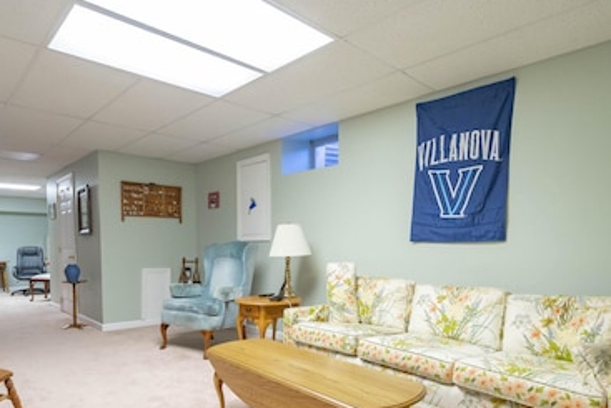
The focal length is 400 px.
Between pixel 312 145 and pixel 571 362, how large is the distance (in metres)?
3.17

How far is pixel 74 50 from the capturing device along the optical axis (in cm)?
242

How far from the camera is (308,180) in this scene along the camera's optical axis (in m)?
4.08

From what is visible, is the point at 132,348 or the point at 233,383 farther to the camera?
the point at 132,348

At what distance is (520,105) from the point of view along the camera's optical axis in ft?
9.10

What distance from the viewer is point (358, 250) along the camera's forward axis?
358 cm

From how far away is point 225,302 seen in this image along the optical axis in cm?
364

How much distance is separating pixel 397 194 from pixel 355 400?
2114mm

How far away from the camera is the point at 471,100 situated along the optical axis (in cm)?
295

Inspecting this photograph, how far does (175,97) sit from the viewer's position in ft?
10.4

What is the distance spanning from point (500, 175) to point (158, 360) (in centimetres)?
308

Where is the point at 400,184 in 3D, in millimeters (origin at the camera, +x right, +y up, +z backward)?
(752, 129, -3327)

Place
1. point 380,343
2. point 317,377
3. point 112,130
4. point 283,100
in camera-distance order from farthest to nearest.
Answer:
point 112,130, point 283,100, point 380,343, point 317,377

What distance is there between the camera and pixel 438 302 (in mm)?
2696

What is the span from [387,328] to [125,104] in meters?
2.71

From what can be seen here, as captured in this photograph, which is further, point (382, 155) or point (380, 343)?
point (382, 155)

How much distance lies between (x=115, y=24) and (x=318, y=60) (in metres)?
1.17

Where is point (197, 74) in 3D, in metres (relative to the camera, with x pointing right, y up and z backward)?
(-0.77, 0.87, -2.88)

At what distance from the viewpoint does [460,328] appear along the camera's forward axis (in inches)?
99.2

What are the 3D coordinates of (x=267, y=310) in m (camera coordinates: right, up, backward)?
(-0.36, -0.98, -3.44)

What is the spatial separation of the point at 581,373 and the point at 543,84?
5.83ft

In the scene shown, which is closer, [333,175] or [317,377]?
[317,377]

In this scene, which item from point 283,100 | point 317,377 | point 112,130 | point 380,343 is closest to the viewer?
point 317,377
